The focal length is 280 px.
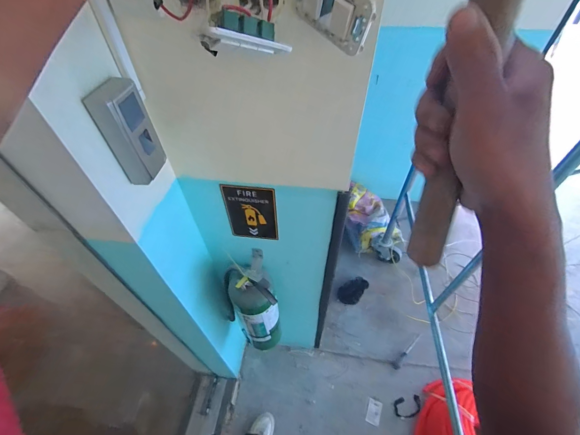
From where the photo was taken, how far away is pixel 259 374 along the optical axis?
133.4cm

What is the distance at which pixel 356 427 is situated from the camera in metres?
1.220

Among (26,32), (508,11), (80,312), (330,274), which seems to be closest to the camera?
(508,11)

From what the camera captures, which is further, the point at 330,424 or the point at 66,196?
the point at 330,424

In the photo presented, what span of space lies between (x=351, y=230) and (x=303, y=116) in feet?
4.363

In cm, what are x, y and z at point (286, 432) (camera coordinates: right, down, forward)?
(-1.5, 92.8, 120.1)

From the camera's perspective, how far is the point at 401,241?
1.703 metres

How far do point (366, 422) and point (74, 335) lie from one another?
136.4cm

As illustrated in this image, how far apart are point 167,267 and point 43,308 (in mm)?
1134

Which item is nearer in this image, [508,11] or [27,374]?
[508,11]

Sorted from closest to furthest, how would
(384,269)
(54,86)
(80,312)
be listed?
(54,86) < (80,312) < (384,269)

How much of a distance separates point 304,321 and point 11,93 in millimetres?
1125

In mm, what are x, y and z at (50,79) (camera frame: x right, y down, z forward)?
(-275, -159, 320)

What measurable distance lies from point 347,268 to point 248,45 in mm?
1533

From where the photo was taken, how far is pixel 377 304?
1539 mm

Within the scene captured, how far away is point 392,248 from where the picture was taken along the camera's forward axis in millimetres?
1616

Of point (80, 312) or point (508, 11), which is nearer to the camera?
point (508, 11)

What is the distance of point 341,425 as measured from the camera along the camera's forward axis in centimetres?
122.1

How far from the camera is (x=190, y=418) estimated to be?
120.5 cm

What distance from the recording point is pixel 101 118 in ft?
1.316

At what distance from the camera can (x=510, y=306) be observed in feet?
0.709

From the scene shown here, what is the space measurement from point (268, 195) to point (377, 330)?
1163 mm

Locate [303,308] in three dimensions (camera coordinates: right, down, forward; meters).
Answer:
(0.054, 0.367, 1.122)
